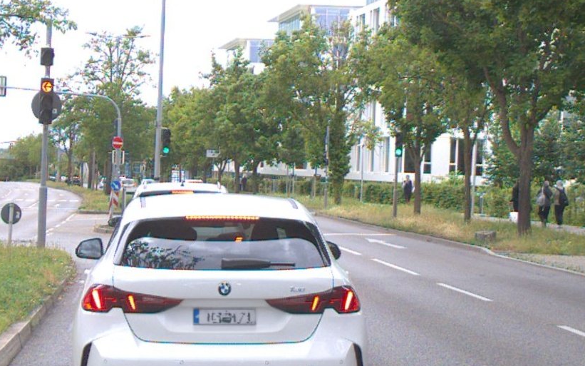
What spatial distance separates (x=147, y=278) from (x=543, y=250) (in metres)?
22.5

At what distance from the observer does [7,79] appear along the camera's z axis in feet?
188

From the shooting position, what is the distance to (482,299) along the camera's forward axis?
1664 cm

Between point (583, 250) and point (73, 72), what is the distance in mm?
54683

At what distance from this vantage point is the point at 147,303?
6.46 m

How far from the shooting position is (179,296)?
6.42 m

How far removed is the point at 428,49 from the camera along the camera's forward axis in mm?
35674

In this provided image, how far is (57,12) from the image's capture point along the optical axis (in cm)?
1557

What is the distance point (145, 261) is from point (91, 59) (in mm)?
73526

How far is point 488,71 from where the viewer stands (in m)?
33.9

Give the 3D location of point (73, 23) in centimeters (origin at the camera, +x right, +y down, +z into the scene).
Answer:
(-309, -214, 1608)

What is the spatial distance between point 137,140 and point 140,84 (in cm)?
1503

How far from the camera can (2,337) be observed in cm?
1035

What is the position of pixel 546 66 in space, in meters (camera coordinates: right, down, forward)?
(7.17, -3.14, 33.21)

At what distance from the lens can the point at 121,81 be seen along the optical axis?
6580 cm

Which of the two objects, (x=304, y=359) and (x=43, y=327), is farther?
(x=43, y=327)

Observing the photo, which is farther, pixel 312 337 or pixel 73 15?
pixel 73 15

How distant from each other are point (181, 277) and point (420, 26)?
2711cm

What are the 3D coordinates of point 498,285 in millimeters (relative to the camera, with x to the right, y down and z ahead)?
(3384, 1605, 19278)

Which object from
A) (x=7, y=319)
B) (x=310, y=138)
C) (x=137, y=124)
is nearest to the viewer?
(x=7, y=319)

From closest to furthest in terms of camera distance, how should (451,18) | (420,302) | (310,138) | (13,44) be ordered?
(13,44) < (420,302) < (451,18) < (310,138)

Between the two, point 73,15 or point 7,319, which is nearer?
point 7,319

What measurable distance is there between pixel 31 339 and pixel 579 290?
32.5 feet
